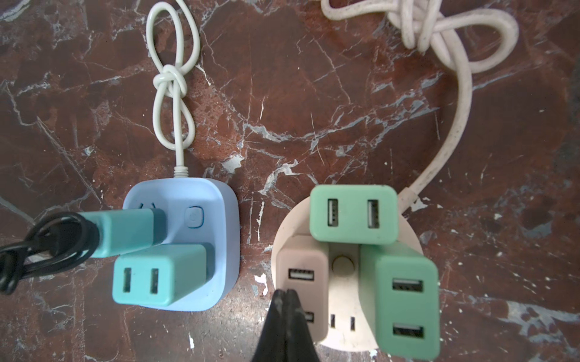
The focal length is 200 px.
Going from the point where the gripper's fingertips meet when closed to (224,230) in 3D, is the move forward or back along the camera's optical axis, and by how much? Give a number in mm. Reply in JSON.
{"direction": "forward", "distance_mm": 63}

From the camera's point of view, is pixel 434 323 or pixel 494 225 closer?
pixel 434 323

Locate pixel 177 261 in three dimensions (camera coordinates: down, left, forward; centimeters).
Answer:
(4.2, 5.9, 11.5)

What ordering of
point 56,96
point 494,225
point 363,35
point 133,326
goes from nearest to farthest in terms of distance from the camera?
1. point 494,225
2. point 363,35
3. point 133,326
4. point 56,96

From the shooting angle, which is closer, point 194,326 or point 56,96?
point 194,326

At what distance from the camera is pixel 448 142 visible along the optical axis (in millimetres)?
140

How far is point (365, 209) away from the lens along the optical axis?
95 mm

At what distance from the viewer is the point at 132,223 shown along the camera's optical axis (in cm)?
13.7

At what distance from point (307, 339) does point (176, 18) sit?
276mm

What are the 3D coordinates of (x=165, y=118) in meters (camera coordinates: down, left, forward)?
(-0.061, 0.120, 0.208)

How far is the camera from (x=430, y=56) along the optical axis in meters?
0.162

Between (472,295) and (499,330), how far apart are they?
25 mm

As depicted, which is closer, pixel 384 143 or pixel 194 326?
pixel 384 143

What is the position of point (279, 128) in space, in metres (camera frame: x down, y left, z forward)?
(-0.046, 0.003, 0.183)

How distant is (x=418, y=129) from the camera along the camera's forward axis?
0.160 m

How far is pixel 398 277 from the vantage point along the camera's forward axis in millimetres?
90

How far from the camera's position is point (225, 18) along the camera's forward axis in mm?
202

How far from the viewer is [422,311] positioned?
8.7 cm

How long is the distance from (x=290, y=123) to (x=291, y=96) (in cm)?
2.4

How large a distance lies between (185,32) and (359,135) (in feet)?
0.660

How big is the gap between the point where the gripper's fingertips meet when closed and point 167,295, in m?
0.063

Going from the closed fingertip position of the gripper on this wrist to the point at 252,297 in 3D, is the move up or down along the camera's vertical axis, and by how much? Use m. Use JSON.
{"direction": "down", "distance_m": 0.043}

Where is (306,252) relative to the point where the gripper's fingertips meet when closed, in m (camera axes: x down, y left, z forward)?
(-0.019, -0.013, 0.004)

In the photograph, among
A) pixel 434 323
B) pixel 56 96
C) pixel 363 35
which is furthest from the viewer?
pixel 56 96

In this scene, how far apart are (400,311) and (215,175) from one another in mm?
166

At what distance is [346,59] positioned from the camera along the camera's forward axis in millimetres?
175

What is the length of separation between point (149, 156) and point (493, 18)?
28.5cm
